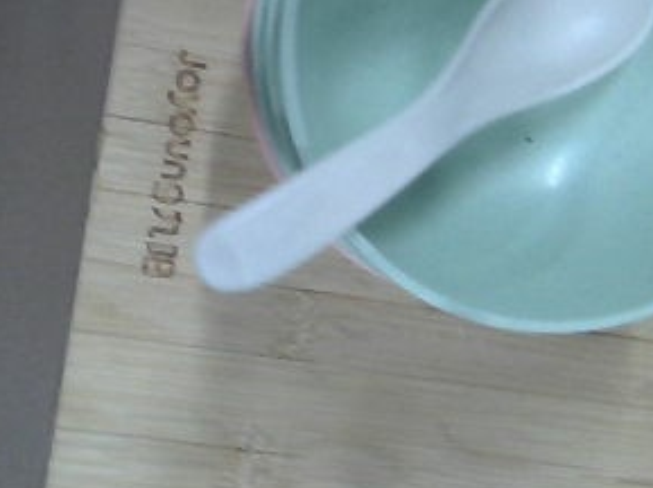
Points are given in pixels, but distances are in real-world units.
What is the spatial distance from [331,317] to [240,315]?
0.029 m

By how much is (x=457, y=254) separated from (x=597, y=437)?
12.4cm

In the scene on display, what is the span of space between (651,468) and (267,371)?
0.133 meters

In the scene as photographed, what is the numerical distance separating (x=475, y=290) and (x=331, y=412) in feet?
0.336

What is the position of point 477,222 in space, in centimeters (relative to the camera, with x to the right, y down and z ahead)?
(3.9, -0.6, 27.6)

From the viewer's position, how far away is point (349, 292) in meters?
0.334

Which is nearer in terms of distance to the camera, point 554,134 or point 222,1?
point 554,134

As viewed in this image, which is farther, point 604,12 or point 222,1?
point 222,1

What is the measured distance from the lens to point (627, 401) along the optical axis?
358 millimetres

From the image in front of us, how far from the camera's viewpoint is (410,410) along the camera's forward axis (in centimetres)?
34.3

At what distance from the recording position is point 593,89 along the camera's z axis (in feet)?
0.932

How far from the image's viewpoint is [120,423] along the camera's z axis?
32.3 centimetres

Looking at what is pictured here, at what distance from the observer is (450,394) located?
1.133 feet

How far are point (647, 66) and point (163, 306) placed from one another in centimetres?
15.5

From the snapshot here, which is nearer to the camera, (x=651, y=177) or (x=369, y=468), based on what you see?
(x=651, y=177)

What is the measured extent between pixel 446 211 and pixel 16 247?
0.140 meters

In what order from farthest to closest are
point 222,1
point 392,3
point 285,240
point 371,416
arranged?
point 371,416, point 222,1, point 392,3, point 285,240

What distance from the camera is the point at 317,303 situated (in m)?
0.333

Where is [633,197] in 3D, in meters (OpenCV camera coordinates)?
(0.078, -0.012, 0.277)

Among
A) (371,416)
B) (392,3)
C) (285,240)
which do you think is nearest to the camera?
(285,240)

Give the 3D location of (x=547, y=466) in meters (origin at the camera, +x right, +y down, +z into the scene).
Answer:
(0.072, 0.073, 0.355)

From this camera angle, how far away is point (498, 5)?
253 mm

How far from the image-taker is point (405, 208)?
0.870ft
